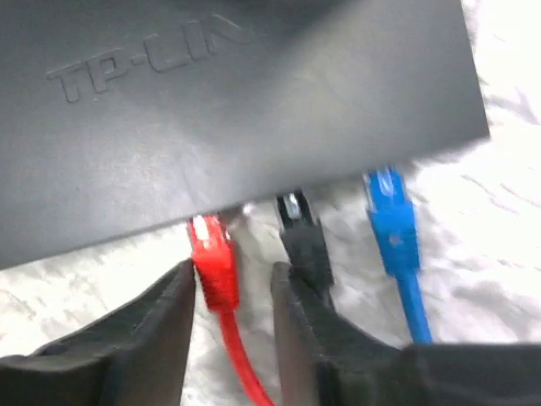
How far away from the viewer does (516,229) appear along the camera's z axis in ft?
0.475

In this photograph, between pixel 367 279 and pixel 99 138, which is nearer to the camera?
pixel 99 138

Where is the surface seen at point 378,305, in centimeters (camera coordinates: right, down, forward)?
(3.8, 3.6, 15.2)

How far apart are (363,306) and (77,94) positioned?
0.117 m

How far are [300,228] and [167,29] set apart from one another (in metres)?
0.072

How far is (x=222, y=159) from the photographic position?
0.128m

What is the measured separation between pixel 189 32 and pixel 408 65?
0.062 metres

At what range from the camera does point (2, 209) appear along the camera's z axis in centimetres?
13.7

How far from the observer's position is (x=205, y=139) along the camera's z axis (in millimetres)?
127

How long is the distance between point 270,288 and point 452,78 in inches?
3.49

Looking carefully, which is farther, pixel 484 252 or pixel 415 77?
pixel 484 252

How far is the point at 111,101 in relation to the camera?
0.421ft

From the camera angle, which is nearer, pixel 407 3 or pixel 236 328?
pixel 407 3

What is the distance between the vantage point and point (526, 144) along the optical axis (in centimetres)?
14.2

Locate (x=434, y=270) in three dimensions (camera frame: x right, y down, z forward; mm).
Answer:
(55, 23, 149)

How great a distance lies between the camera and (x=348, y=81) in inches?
4.86

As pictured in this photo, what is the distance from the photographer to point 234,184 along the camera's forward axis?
12.9cm

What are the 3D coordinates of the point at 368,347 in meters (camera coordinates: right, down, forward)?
(0.017, 0.026, 0.077)

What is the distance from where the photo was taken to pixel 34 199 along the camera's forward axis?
135 mm

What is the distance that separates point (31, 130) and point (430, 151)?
122 millimetres
